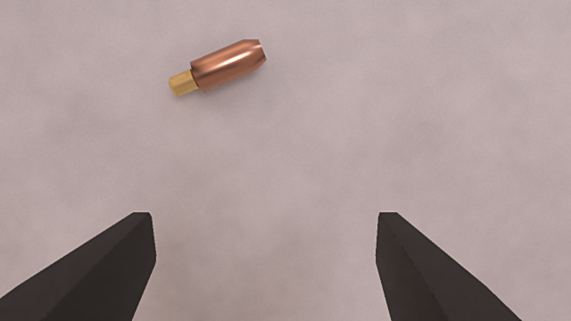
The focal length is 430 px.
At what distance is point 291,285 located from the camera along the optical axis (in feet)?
0.815

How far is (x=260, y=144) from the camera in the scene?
0.231 metres

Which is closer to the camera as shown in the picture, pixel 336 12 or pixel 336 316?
pixel 336 12

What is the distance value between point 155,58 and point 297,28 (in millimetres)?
74

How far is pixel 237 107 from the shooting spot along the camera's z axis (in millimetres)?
226

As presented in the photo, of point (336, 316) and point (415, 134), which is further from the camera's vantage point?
point (336, 316)

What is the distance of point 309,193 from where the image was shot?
237 millimetres

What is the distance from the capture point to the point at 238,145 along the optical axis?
0.755 feet

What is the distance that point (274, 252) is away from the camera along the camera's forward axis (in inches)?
9.60

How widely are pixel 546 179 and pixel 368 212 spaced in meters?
0.101

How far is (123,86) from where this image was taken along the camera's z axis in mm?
221

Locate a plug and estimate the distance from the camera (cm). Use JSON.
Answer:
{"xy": [219, 67], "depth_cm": 20.5}

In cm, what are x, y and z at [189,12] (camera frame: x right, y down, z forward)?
(-4.8, -7.4, 21.5)

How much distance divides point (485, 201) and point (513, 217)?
2.0cm

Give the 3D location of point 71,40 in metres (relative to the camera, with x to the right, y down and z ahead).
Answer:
(-0.107, -0.060, 0.216)

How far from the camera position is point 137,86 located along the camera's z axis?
0.222 metres

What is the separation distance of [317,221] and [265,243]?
3.2 centimetres
